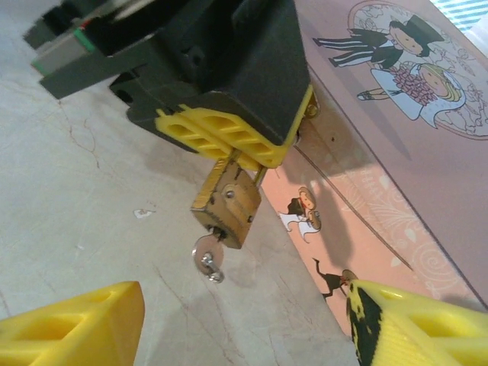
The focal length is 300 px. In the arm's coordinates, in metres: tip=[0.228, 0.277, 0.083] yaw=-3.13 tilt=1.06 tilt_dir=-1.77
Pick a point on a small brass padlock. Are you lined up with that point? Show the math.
Small brass padlock: pixel (226, 202)
Spot straight below the gripper: (195, 325)
Offset right in the image ≈ -0.006 m (measured in the arm's xy plane; from this camera angle, the point appears right of the landing spot)
Offset up in the image ≈ 0.036 m
Image right, in the arm's axes = (cos(yaw), sin(yaw)) = (cos(-3.13), sin(-3.13)) = (-1.000, -0.012)
Image up, in the arm's axes = (-sin(yaw), cos(yaw)) = (0.012, -1.000)
Move = offset right × image right + offset up × image up = -0.006 × (-1.000, -0.012) + 0.036 × (0.012, -1.000) = (0.006, -0.036) m
Goal = tip + move = (0.228, 0.277) + (0.006, -0.036) = (0.234, 0.241) m
Distance to move = √(0.006² + (-0.036)²) = 0.036 m
Lined up (within 0.02 m)? 0.036 ≥ 0.02, so no
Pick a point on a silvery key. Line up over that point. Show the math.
Silvery key: pixel (207, 255)
Spot straight below the gripper: (195, 325)
Offset right in the image ≈ -0.008 m (measured in the arm's xy plane; from this camera angle, the point appears right of the landing spot)
Offset up in the image ≈ 0.019 m
Image right, in the arm's axes = (cos(yaw), sin(yaw)) = (cos(-3.13), sin(-3.13)) = (-1.000, -0.012)
Image up, in the arm's axes = (-sin(yaw), cos(yaw)) = (0.012, -1.000)
Move = offset right × image right + offset up × image up = -0.008 × (-1.000, -0.012) + 0.019 × (0.012, -1.000) = (0.008, -0.019) m
Goal = tip + move = (0.228, 0.277) + (0.008, -0.019) = (0.236, 0.258) m
Distance to move = √(0.008² + (-0.019)²) = 0.021 m
Lined up before moving (within 0.02 m)? 0.021 ≥ 0.02, so no
